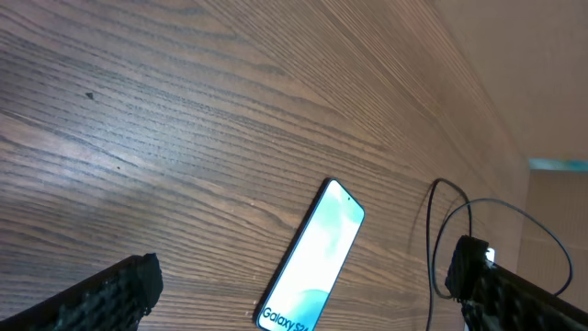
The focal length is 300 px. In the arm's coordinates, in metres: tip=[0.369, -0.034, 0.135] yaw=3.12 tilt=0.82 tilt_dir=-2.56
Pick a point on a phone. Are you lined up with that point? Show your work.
Phone: at (292, 302)
Going straight down, the gripper lands at: (153, 209)
Offset right in the image ≈ 0.119 m
Offset up in the image ≈ -0.100 m
Image right, in the arm's axes = (cos(yaw), sin(yaw)) = (cos(3.12), sin(3.12)) = (-1.000, 0.022)
Image up, in the arm's axes = (-sin(yaw), cos(yaw)) = (-0.022, -1.000)
Move = offset right × image right + offset up × image up = 0.119 × (-1.000, 0.022) + (-0.100) × (-0.022, -1.000) = (-0.117, 0.103) m
Target = tip + move = (0.369, -0.034) + (-0.117, 0.103) = (0.252, 0.069) m
Distance to move = √((-0.117)² + 0.103²) = 0.156 m
Lined up (within 0.02 m)? 0.156 ≥ 0.02, so no
